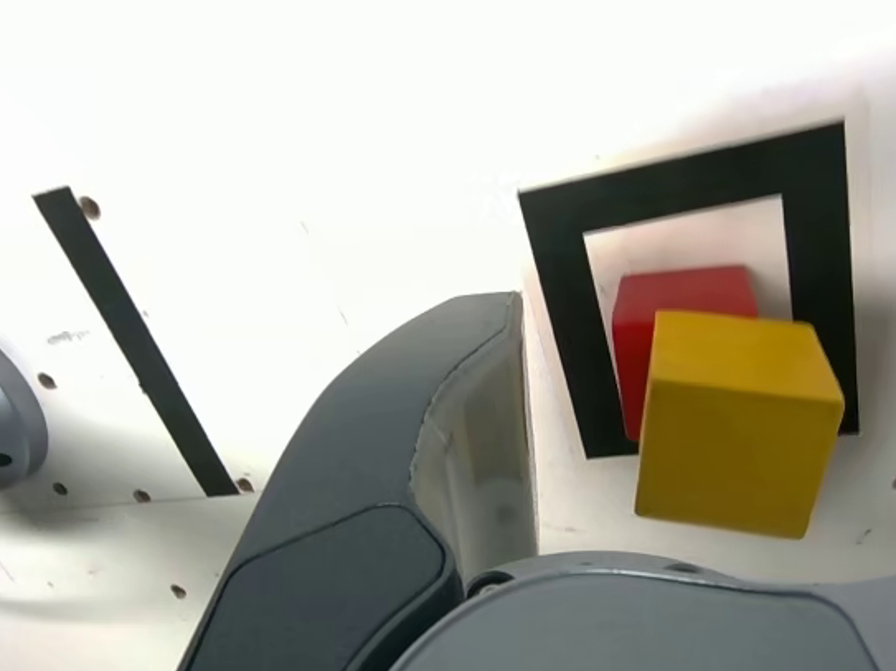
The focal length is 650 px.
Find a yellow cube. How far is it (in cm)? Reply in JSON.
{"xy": [745, 398], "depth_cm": 14.1}
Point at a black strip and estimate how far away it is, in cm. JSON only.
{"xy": [60, 208], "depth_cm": 25.1}
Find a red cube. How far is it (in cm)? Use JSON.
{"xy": [715, 290], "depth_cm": 19.0}
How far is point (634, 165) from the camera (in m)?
0.198
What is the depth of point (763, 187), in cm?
19.2
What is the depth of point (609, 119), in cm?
19.3
